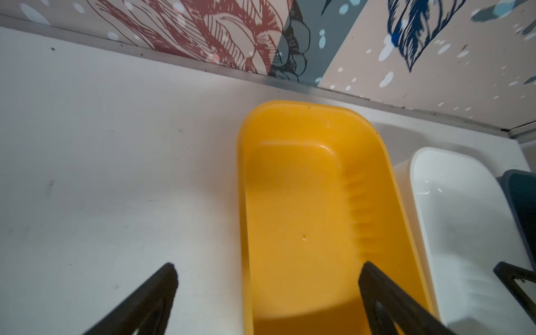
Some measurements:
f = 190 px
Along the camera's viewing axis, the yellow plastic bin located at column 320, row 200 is 22.9 cm out.
